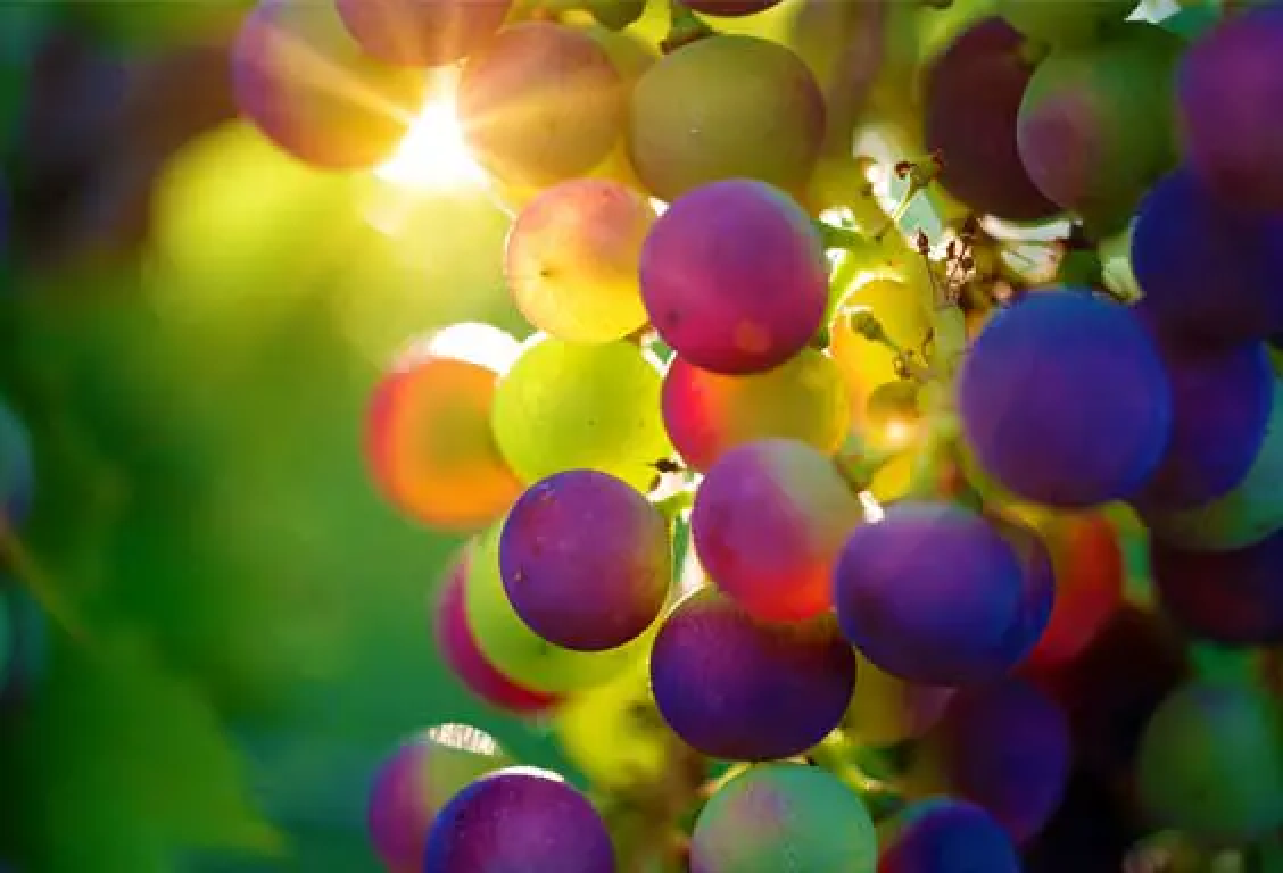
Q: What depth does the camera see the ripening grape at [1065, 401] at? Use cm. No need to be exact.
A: 20cm.
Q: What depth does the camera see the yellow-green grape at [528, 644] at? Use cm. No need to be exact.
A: 23cm.
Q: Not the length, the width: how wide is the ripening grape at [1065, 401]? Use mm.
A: 15mm.
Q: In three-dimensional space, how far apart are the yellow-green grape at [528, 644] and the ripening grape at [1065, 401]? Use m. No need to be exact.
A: 0.05m.
